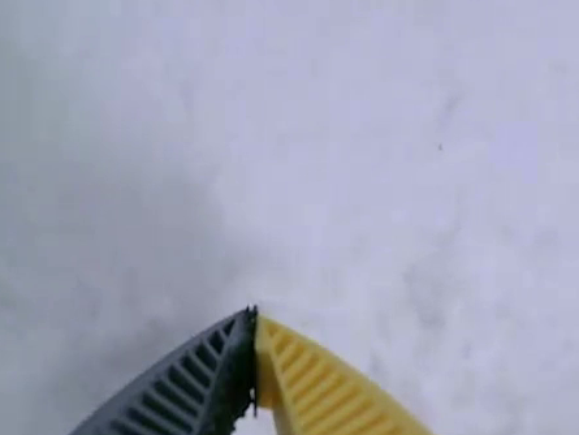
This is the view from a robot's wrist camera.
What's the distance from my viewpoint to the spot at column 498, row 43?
Somewhere near 14.6 centimeters.
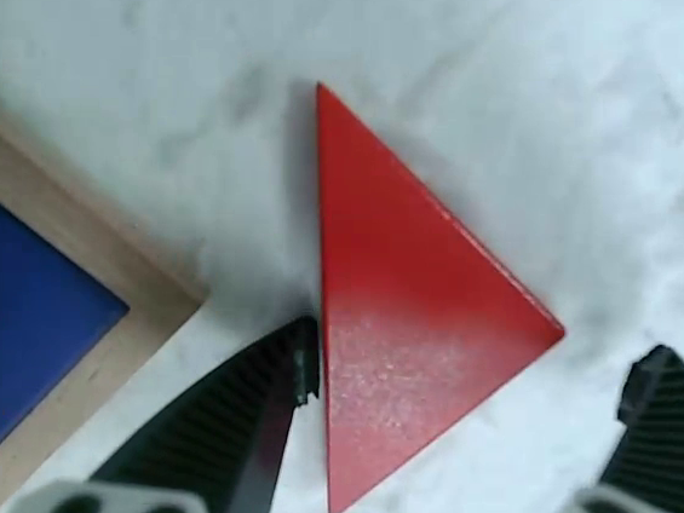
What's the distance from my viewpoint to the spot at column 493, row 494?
Somewhere near 14.1 centimeters.
